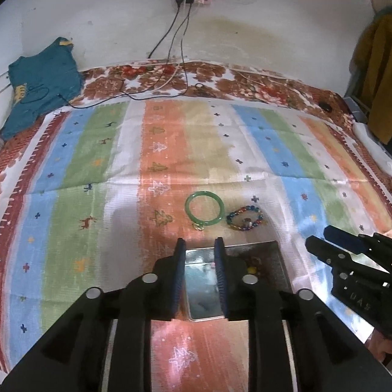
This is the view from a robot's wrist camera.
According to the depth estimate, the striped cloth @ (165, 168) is 0.398 m from the camera.
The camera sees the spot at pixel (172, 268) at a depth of 0.087 m.
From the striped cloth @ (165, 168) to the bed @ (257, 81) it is 0.758 m.
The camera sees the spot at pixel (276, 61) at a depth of 0.797 m.
